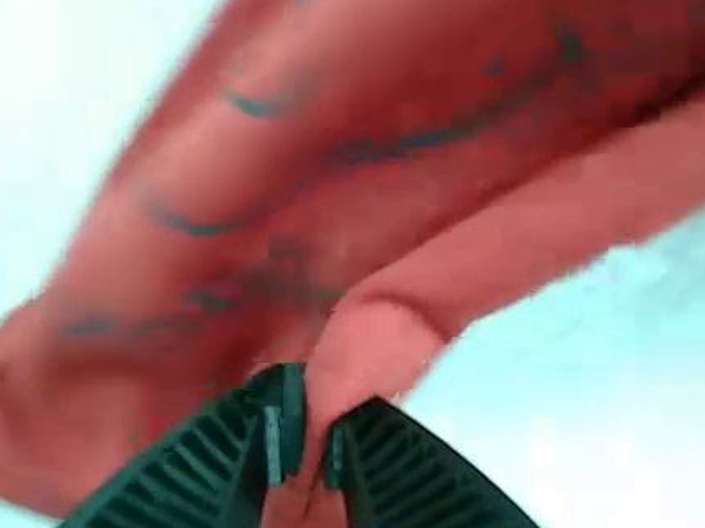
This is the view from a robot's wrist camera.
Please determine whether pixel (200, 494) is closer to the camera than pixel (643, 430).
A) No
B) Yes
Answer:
B) Yes
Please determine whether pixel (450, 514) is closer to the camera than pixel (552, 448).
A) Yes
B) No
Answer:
A) Yes
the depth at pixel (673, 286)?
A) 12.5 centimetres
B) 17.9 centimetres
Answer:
B) 17.9 centimetres
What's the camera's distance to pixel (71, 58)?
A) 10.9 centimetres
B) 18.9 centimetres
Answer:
B) 18.9 centimetres
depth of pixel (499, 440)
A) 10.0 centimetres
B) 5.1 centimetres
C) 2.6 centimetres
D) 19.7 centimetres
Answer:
D) 19.7 centimetres
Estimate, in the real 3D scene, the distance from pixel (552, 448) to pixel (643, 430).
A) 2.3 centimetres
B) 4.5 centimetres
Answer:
A) 2.3 centimetres
